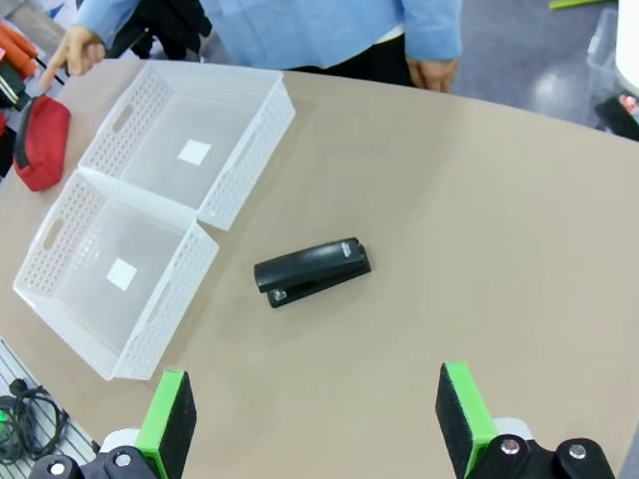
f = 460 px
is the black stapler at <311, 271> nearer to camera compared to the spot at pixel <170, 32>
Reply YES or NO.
YES
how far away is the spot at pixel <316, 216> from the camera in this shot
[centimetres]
around 54.1cm
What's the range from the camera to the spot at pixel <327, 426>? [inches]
around 17.1in
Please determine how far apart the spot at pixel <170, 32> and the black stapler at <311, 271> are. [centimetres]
around 204.4cm
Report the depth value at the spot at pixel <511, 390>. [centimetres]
around 38.8cm
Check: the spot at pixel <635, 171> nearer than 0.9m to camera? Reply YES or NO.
YES
